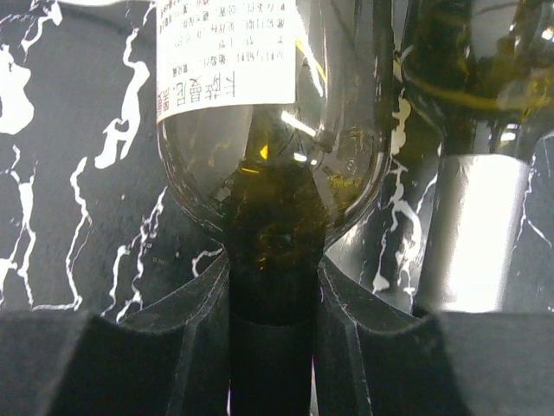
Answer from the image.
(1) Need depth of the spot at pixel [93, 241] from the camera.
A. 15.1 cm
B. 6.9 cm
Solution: A.
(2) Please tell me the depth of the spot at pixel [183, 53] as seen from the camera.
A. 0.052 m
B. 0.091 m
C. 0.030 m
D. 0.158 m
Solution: B.
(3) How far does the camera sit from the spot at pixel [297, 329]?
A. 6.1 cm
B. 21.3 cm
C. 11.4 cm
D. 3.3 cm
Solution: C.
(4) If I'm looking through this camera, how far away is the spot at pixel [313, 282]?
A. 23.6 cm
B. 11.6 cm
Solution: B.
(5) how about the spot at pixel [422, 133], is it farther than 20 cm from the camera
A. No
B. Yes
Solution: A.
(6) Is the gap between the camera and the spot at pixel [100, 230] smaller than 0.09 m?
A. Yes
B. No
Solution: B.
